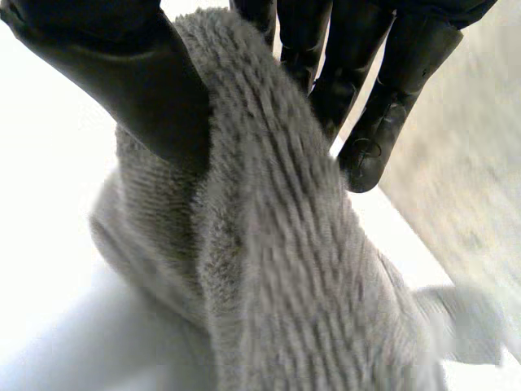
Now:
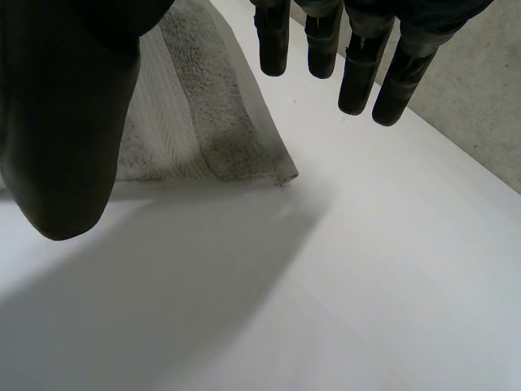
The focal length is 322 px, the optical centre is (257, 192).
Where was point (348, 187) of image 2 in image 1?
out of view
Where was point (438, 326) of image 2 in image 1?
out of view
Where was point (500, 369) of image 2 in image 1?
out of view
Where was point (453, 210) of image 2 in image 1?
out of view
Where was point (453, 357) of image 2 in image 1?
out of view
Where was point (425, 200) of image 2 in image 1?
out of view
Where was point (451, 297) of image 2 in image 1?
out of view
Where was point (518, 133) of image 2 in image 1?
out of view
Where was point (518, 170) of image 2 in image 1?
out of view
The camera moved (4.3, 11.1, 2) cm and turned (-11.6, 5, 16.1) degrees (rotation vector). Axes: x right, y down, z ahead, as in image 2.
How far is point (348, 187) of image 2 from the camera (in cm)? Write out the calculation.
Match in image 1: out of view, so can't triangulate
Depth by eye ≈ 27.9 cm
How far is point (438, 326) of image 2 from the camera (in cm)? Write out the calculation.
Match in image 1: out of view, so can't triangulate
Depth by eye ≈ 21.7 cm
